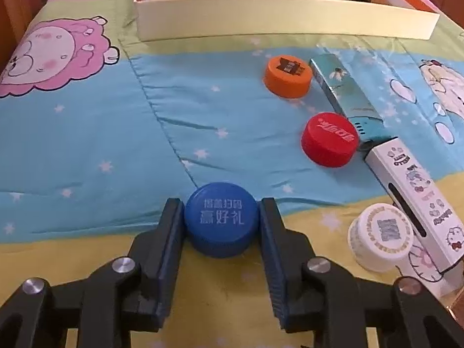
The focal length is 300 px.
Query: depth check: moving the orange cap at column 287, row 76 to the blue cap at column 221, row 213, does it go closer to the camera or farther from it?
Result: Closer.
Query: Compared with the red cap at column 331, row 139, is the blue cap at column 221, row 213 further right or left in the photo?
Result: Left.
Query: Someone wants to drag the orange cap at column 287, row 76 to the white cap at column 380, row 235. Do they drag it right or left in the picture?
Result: Right.
